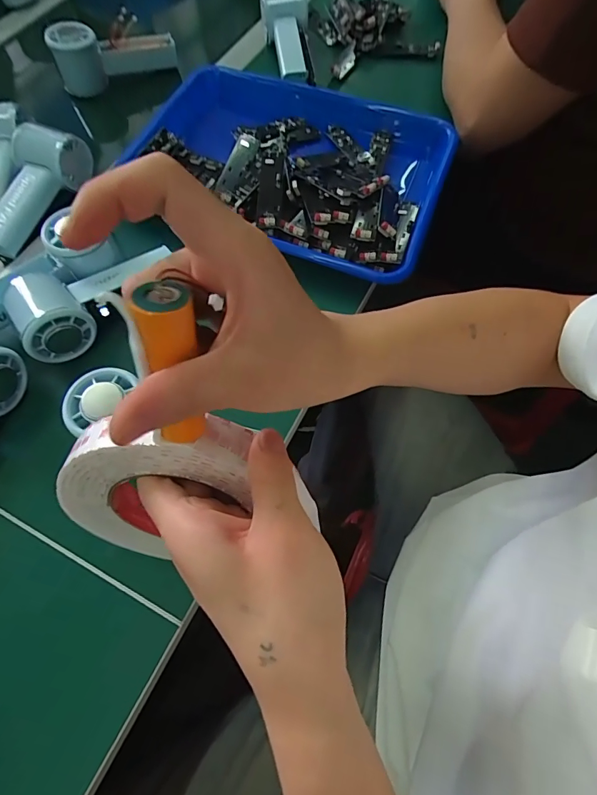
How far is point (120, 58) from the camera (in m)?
0.528
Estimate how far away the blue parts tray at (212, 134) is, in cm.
47.9
